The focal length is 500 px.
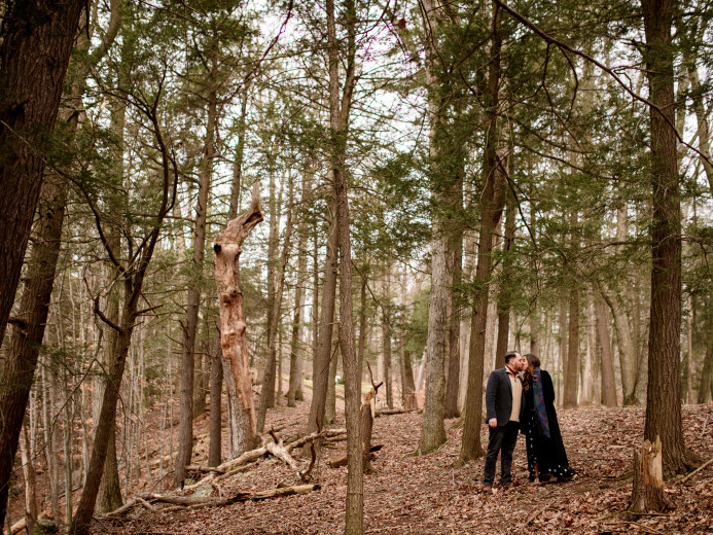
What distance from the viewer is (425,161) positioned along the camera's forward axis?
778 cm

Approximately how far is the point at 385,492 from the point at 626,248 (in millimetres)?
5100

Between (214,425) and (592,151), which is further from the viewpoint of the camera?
(214,425)

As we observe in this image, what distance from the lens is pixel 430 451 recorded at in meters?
10.1

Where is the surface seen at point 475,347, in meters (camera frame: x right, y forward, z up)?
(1.98, 8.15, -1.32)

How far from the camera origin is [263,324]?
17073 millimetres

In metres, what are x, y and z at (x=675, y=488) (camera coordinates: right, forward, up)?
(3.28, 4.99, -2.27)

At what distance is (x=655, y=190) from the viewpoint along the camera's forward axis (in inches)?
218

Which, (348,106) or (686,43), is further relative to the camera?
(348,106)

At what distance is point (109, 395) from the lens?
22.6 ft

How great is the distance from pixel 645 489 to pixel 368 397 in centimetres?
592

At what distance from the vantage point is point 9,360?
710 cm

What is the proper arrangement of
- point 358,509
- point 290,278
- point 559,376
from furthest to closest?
point 559,376, point 290,278, point 358,509

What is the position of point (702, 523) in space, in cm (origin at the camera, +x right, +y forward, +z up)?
(292, 409, -216)

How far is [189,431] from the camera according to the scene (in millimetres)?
10566

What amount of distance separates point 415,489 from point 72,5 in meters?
7.38

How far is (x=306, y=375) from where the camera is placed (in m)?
42.4

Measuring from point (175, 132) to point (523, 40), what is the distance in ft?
20.7

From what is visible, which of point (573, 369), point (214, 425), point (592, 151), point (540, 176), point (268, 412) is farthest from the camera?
point (268, 412)

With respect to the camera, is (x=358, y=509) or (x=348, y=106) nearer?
(x=358, y=509)

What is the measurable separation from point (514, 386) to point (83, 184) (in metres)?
5.90

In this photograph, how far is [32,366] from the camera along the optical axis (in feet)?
22.8

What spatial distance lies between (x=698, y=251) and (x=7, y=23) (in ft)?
25.1
